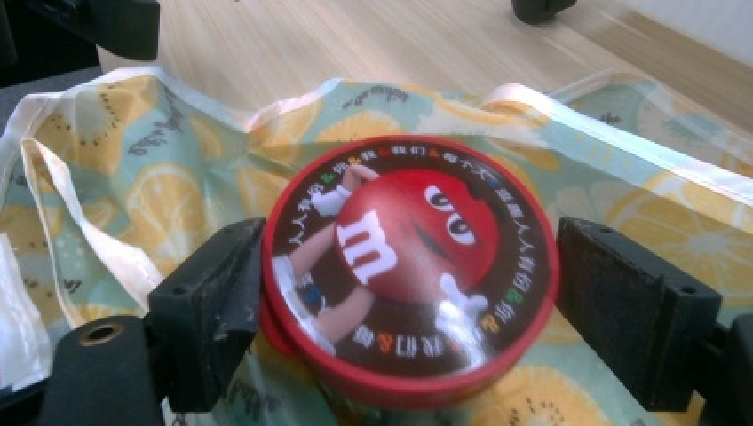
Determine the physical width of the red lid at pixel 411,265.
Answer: ~5.6 centimetres
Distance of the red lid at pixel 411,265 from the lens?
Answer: ~6.9 centimetres
